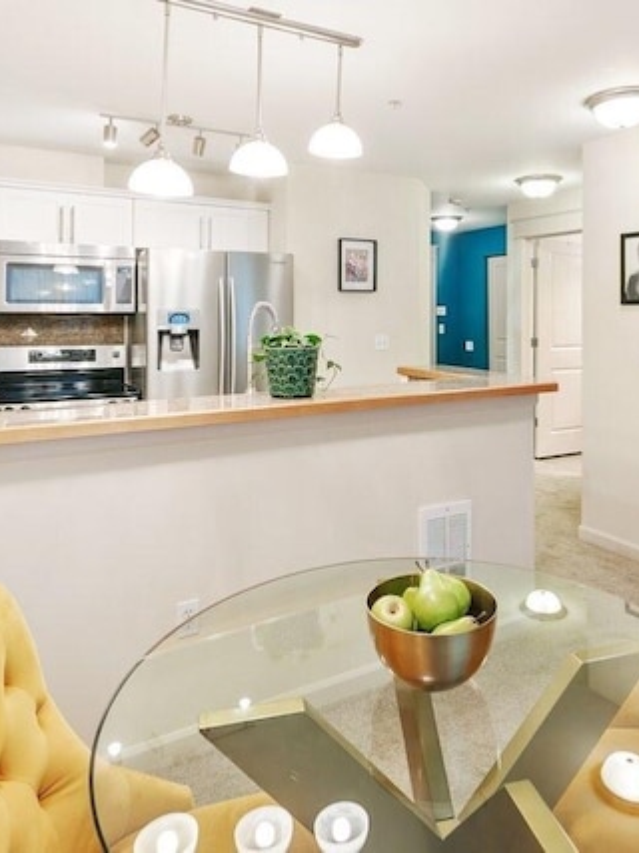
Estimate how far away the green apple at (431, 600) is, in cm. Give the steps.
Endpoints: (426, 570), (446, 622)
Physical span ≈ 9.1 cm
Span in the image = √((446 - 426)² + (622 - 570)²) = 56 px
Focal length ≈ 710 px
Distance from the camera = focal length × physical span / span in the image = 710 × 9.1 / 56 = 115.4 cm
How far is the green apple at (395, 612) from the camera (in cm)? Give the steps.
Endpoints: (370, 613), (412, 613)
Physical span ≈ 6.8 cm
Span in the image = 412 - 370 = 42 px
Distance from the camera = focal length × physical span / span in the image = 710 × 6.8 / 42 = 115.0 cm
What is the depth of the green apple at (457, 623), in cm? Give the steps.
Endpoints: (432, 634), (476, 619)
Physical span ≈ 7.2 cm
Span in the image = √((476 - 432)² + (634 - 619)²) = 46 px
Distance from the camera = focal length × physical span / span in the image = 710 × 7.2 / 46 = 111.1 cm
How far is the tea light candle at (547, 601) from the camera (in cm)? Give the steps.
Endpoints: (523, 605), (564, 605)
Physical span ≈ 10.9 cm
Span in the image = 564 - 523 = 41 px
Distance from the camera = focal length × physical span / span in the image = 710 × 10.9 / 41 = 188.8 cm
